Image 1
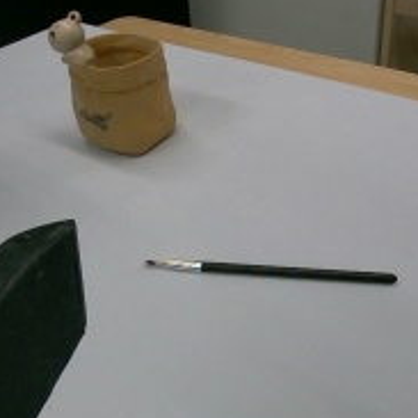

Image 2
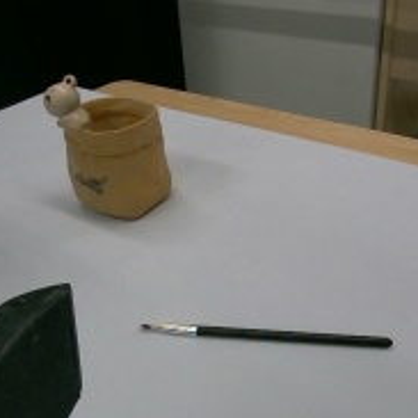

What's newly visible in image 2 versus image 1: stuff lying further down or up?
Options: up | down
up

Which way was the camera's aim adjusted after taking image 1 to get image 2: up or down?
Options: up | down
up

